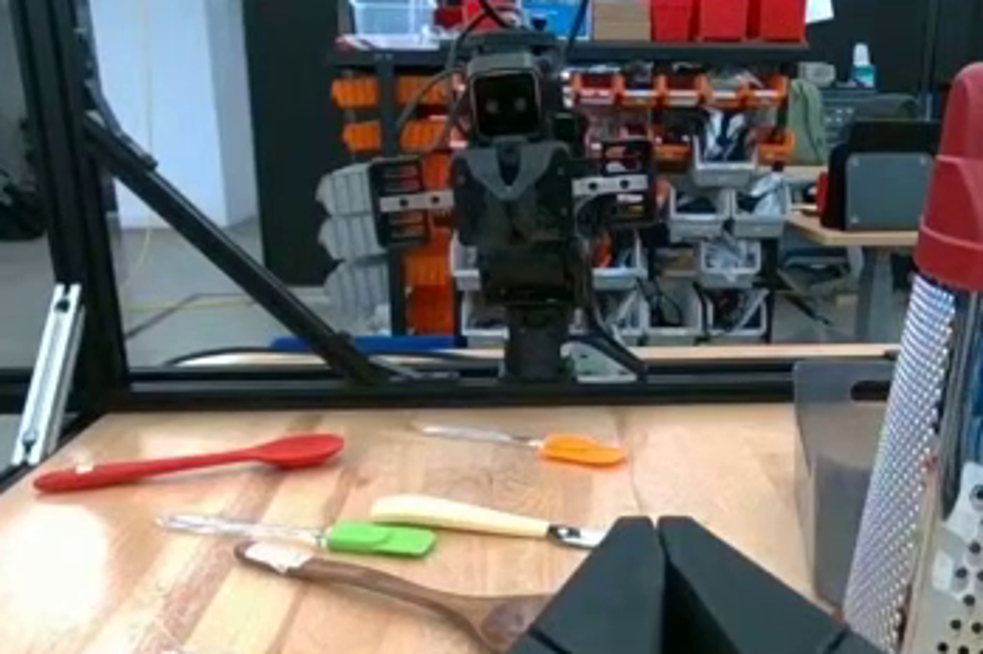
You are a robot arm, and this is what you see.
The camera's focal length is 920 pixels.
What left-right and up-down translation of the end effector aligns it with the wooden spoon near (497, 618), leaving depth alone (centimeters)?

The planar move that aligns the end effector with the wooden spoon near (497, 618) is 4.4 centimeters left and 20.1 centimeters down.

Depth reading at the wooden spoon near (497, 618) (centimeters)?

The depth of the wooden spoon near (497, 618) is 44.5 centimeters.

